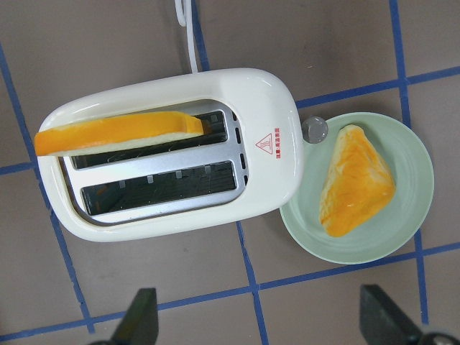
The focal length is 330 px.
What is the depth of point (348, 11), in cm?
40.4
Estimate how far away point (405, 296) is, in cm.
48.3
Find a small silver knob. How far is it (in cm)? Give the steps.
Pixel: (315, 130)
Edge pixels: (314, 117), (314, 143)
Span in pixels = 143 - 117 = 26 px
Real span ~ 2.3 cm
Depth = focal length * real span / span in pixels = 330 * 2.3 / 26 = 29.2 cm
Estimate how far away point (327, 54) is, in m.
0.41
